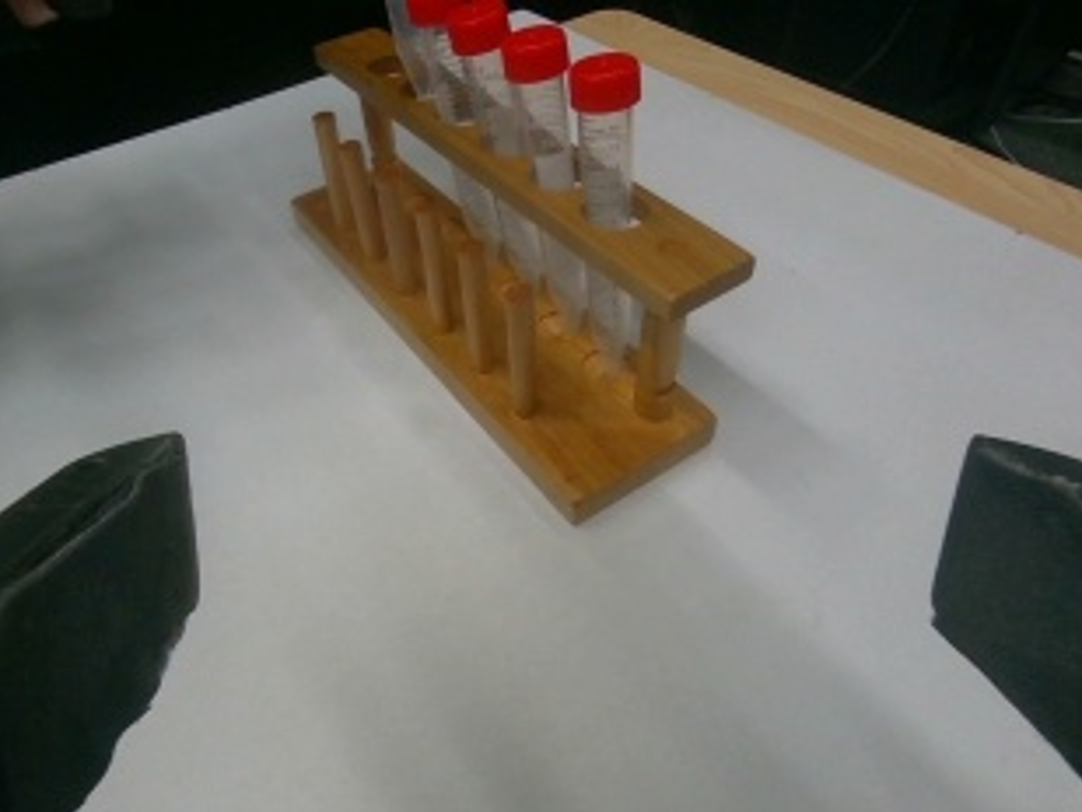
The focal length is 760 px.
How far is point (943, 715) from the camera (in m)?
0.219
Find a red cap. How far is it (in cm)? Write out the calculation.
Location: (604, 75)
Edges: (572, 82), (639, 82)
Size in pixels = 639 - 572 = 67 px
Physical size ≈ 1.9 cm
Distance from the camera = focal length * physical size / size in pixels = 760 * 1.9 / 67 = 21.6 cm
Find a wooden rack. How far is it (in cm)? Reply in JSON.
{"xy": [593, 418], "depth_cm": 28.4}
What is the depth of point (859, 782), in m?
0.208
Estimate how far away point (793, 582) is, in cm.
25.1
